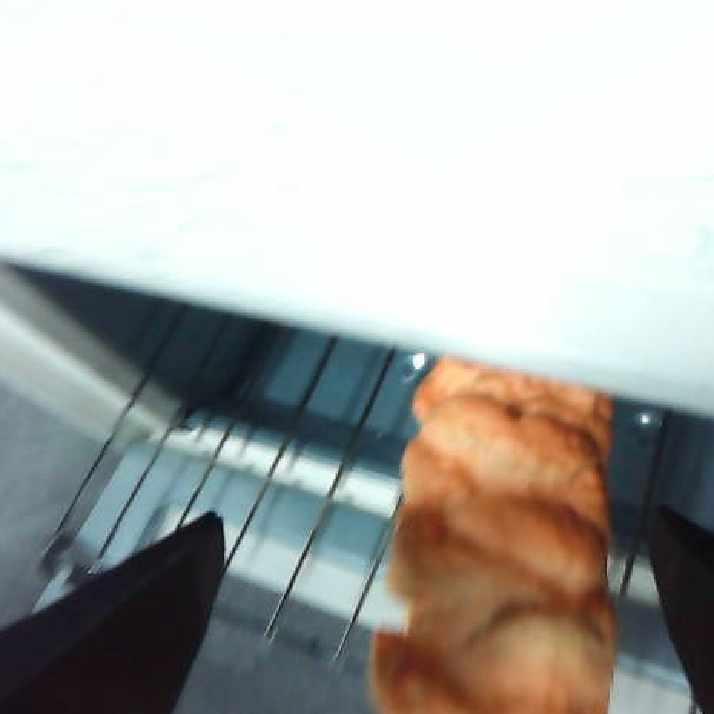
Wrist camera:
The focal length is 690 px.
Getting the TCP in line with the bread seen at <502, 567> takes 1 cm right and 2 cm down.
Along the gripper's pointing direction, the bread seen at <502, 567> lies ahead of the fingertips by 2 cm.
